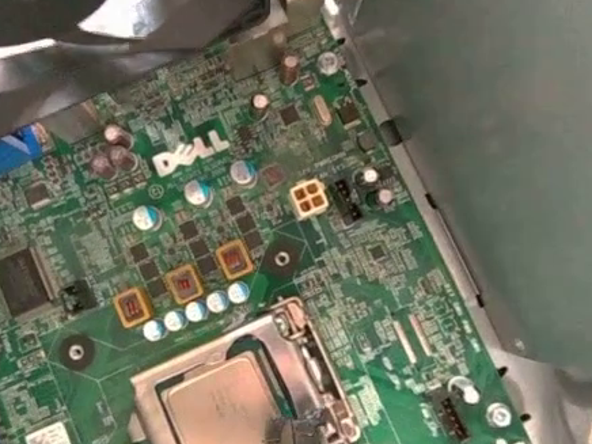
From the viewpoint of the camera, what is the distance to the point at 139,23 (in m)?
0.126

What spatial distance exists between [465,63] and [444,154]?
40mm

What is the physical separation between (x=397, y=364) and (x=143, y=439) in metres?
0.087

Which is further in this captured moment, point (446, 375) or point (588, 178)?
point (446, 375)

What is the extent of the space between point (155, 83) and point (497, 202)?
0.118 metres

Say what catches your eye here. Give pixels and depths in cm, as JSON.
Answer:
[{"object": "metal-framed socket", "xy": [300, 353], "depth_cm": 17.4}, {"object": "green motherboard", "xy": [164, 238], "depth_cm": 17.9}, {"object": "silvery square cpu", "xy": [226, 414], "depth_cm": 17.0}]

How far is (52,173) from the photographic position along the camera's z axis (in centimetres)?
17.8

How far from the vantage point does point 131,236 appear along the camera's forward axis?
178 mm

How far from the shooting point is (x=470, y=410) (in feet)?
0.596

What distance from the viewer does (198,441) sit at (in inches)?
6.62

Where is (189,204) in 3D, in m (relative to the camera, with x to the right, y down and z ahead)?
(-0.036, -0.006, 0.181)

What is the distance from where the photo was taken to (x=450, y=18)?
135 millimetres

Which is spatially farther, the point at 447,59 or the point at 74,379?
the point at 74,379

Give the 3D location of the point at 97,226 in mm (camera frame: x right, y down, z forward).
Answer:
(-67, 1, 178)

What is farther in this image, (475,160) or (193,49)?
(475,160)

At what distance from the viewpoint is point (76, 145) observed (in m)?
0.180

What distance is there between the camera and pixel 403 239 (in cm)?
18.6

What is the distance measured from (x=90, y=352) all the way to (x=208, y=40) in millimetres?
108
